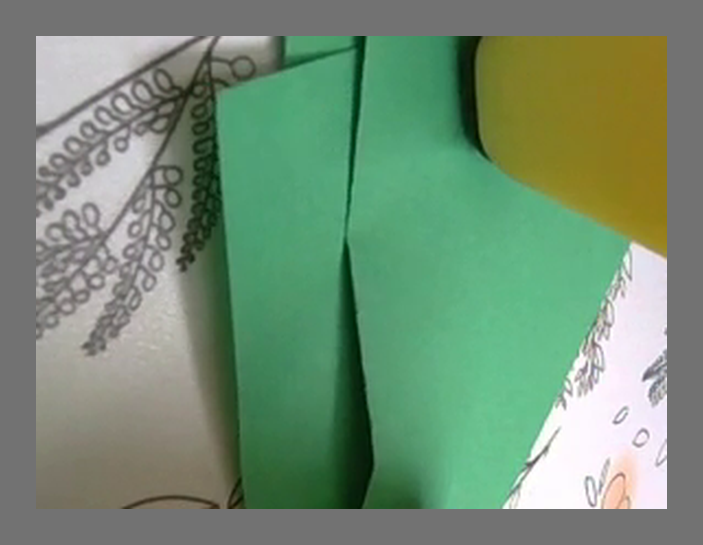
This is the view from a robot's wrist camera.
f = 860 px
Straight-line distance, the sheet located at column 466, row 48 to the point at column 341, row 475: 4 centimeters.
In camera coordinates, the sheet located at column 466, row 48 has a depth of 9 centimeters.
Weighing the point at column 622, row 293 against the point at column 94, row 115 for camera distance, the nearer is the point at column 94, row 115.
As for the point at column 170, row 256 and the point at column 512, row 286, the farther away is the point at column 512, row 286.
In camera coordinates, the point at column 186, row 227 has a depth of 7 centimeters.
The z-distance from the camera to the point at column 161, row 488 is 7 centimeters.
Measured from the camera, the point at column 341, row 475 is 9 centimeters away.
